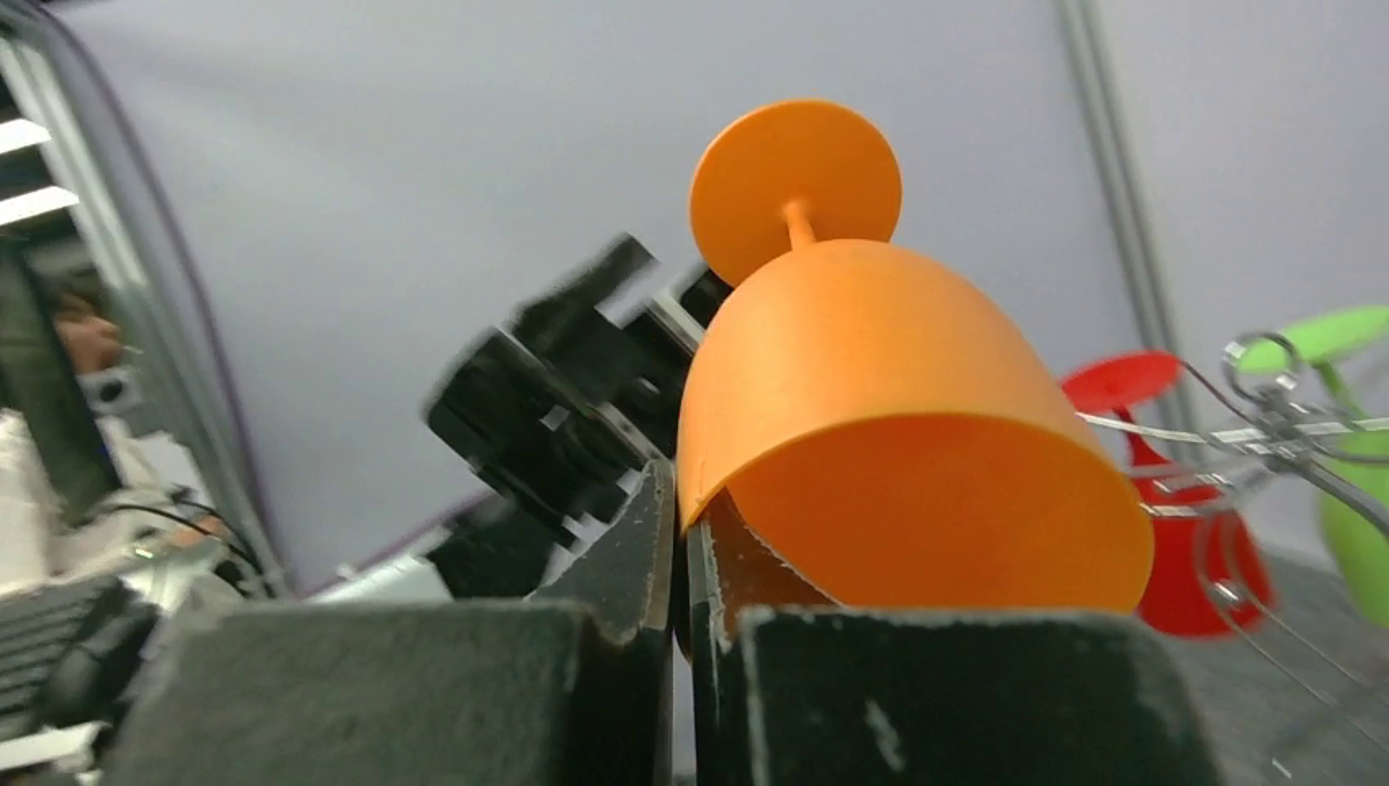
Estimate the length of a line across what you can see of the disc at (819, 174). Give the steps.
Physical span ≈ 6.6 cm
Opposite edges: (690, 214), (891, 153)
Apparent span = √((891 - 690)² + (214 - 153)²) = 210 px
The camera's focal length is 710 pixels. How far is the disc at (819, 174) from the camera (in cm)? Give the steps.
Distance from the camera = focal length × physical span / apparent span = 710 × 6.6 / 210 = 22.3 cm
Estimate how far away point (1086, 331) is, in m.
0.832
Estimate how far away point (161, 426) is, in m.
0.685
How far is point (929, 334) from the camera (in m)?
0.119
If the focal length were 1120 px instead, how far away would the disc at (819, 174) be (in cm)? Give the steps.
Distance from the camera = focal length × physical span / apparent span = 1120 × 6.6 / 210 = 35.2 cm
